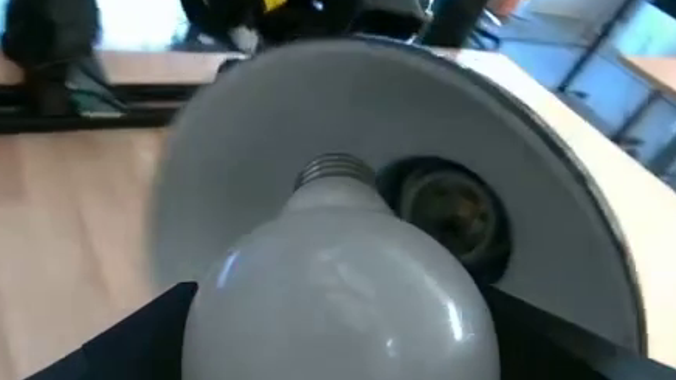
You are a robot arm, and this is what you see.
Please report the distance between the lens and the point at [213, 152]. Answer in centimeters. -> 17 cm
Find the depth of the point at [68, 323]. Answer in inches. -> 16 in
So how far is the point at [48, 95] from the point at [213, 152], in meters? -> 0.48 m
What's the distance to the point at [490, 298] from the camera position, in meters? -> 0.10 m
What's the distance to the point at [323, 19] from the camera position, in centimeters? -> 33 cm
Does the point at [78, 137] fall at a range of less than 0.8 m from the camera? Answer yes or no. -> Yes
